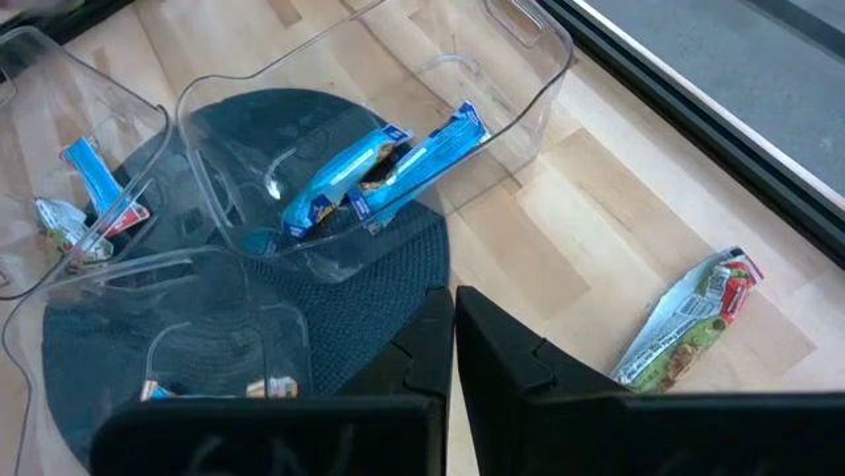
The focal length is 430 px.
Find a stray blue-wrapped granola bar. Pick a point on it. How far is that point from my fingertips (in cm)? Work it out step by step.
Where the fingertips would meet: at (461, 309), depth ≈ 10.9 cm
Stray blue-wrapped granola bar: at (353, 163), depth ≈ 36.0 cm
Ahead = object depth - fingertip depth = 36.0 - 10.9 = 25.1 cm
Right of the fingertips ≈ -6.6 cm
Down from the fingertips ≈ -7.9 cm
Straight-line distance = sqrt(ahead^2 + right^2 + down^2) = sqrt(25.1^2 + (-6.6)^2 + (-7.9)^2) = 27.1 cm
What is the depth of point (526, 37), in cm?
40.9
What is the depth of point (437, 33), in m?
0.433
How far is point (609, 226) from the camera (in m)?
0.330
